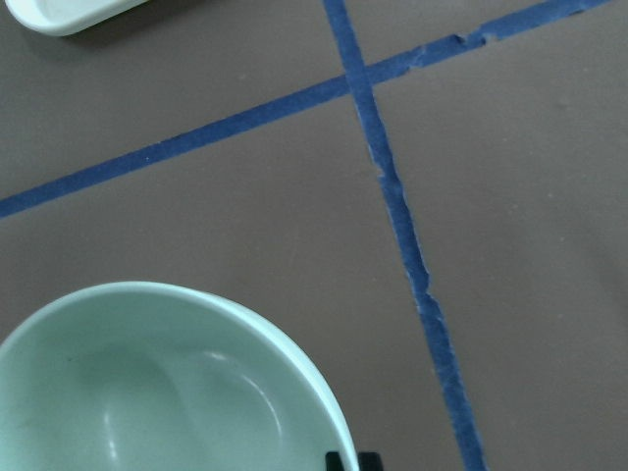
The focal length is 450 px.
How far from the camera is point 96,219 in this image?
0.238 metres

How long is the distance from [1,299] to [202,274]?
4.71 inches

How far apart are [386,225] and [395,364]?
63 millimetres

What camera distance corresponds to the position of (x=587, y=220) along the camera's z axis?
7.52 inches

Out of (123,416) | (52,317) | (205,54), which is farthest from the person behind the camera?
(205,54)

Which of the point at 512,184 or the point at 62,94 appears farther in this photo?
the point at 62,94

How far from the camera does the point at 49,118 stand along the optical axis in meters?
0.247

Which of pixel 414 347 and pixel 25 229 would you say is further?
pixel 25 229

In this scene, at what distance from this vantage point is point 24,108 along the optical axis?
251 millimetres

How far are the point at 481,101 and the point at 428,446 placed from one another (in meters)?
0.155

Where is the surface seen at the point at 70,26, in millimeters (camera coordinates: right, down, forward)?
(-127, -107, 234)

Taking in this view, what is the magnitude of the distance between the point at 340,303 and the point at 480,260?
0.065m

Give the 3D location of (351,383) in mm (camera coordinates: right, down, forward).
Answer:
(17, 68, 208)

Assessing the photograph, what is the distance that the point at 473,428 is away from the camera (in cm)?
19.7

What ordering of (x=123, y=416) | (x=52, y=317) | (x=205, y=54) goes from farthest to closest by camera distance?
(x=205, y=54) > (x=123, y=416) > (x=52, y=317)

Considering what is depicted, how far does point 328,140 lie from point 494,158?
75 mm

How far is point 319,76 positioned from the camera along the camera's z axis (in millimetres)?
217

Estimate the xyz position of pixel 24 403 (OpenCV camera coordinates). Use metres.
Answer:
(-0.118, 0.069, 0.184)

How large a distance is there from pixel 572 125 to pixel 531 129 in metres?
0.017

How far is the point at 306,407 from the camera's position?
18.8 centimetres

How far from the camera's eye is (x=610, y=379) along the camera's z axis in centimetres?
18.7

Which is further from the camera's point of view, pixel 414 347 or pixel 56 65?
pixel 56 65

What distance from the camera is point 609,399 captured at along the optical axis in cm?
18.6
